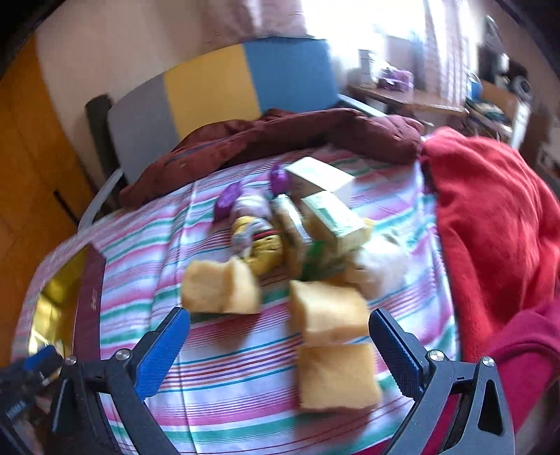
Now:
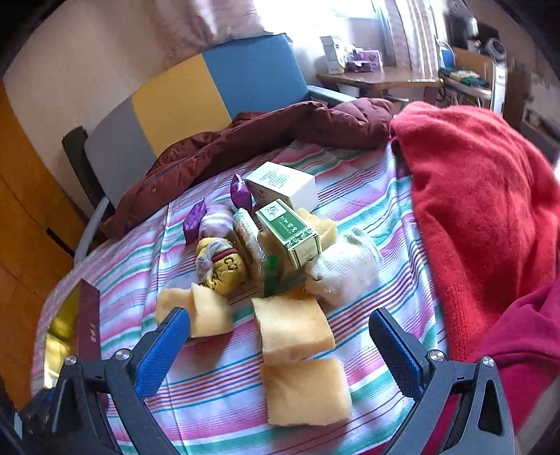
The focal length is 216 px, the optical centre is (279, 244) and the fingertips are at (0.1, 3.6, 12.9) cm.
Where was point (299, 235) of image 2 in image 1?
[348, 225]
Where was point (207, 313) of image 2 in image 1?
[244, 290]
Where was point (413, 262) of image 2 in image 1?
[436, 269]
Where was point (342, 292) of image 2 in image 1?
[381, 284]
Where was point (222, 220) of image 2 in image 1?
[259, 203]
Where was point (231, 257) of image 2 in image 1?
[273, 238]
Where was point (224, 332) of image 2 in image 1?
[254, 312]
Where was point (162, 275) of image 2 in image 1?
[183, 249]
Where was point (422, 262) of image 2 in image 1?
[443, 270]
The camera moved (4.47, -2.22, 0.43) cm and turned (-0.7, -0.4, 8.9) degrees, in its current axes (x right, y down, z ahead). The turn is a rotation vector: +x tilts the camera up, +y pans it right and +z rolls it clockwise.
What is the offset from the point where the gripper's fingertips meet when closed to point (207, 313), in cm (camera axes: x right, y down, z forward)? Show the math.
Match in image 1: (244, 290)
Lens distortion: too large to triangulate
Depth by eye ~ 18.9 cm
Right of the camera ~ -6.8 cm
Down from the camera ~ 6.5 cm
From the fingertips = (right, down, depth) - fingertips = (-6.8, 6.5, 18.9) - (0.1, 3.6, 12.9) = (-6.9, 2.9, 6.0) cm
Between the fingers? no
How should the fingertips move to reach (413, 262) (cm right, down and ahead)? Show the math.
Match in image 1: (436, 269)
Lens distortion: too large to triangulate
Depth by eye ~ 19.8 cm
Right of the camera ~ 14.4 cm
Down from the camera ~ 1.9 cm
From the fingertips = (right, down, depth) - fingertips = (14.4, 1.9, 19.8) - (0.1, 3.6, 12.9) = (14.3, -1.7, 6.9) cm
Between the fingers? no
